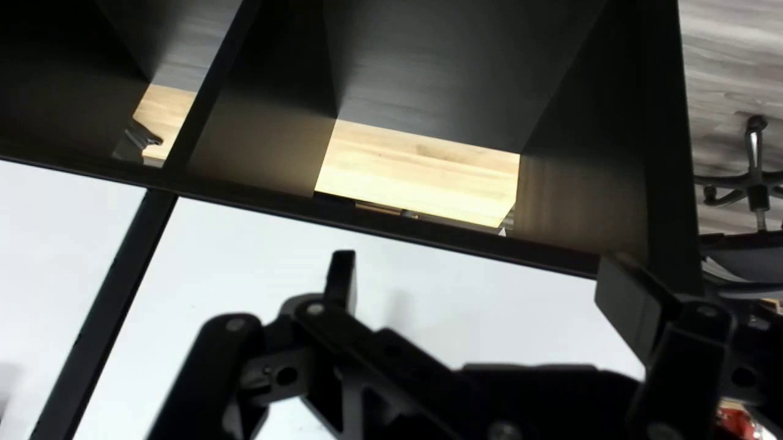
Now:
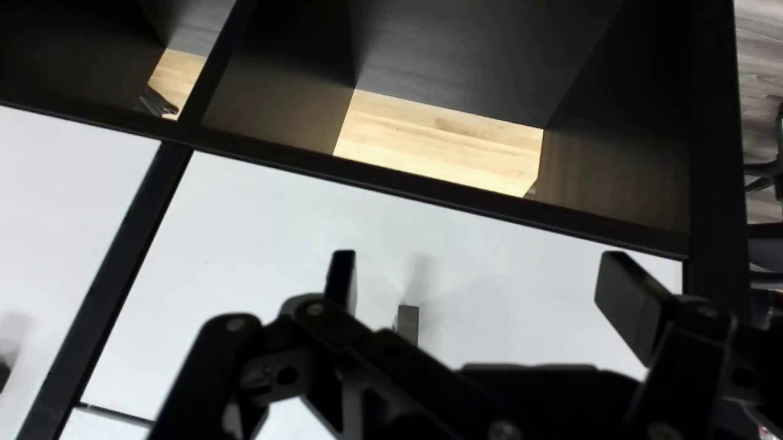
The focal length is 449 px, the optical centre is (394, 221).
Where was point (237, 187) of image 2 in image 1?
[221, 231]
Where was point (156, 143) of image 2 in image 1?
[142, 190]
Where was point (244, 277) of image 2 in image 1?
hidden
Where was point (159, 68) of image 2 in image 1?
[144, 102]
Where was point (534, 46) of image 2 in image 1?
[507, 78]
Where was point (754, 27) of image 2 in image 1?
[718, 49]
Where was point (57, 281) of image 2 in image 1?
[46, 329]
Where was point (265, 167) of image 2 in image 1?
[248, 210]
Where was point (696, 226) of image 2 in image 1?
[655, 256]
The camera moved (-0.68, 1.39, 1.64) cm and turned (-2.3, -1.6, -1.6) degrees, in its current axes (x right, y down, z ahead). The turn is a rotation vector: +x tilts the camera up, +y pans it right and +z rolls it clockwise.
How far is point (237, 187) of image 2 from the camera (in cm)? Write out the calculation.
In image 1: (221, 231)
Lens distortion: small
Without the rotation = (221, 231) rotated by (2.3, 1.6, 1.6) degrees = (235, 208)
Disparity in y = 208 - 187 = 21 px
Pixels from centre = 208 - 221 = -13 px
Depth = (focal length * move down - pixels from centre * move ahead) / disparity = (449 * 1.39 - (-13) * 1.64) / 21 = (624.11 - (-21.32)) / 21 = 645.43 / 21 = 30.7 cm
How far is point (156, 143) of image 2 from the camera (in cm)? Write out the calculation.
In image 1: (142, 190)
Lens distortion: small
Without the rotation = (142, 190) rotated by (2.3, 1.6, 1.6) degrees = (159, 166)
Disparity in y = 166 - 143 = 23 px
Pixels from centre = 166 - 221 = -55 px
Depth = (focal length * move down - pixels from centre * move ahead) / disparity = (449 * 1.39 - (-55) * 1.64) / 23 = (624.11 - (-90.2)) / 23 = 714.31 / 23 = 31.1 cm
